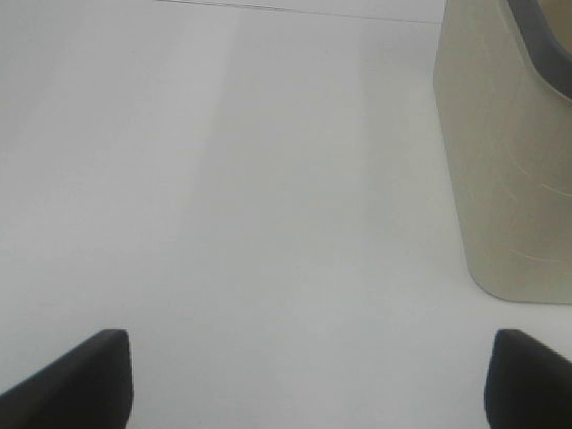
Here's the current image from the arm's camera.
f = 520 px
What distance lies between the beige bin at (527,177) and the tips of the gripper? Measure in centimeters. Roughly is fine. 24 cm
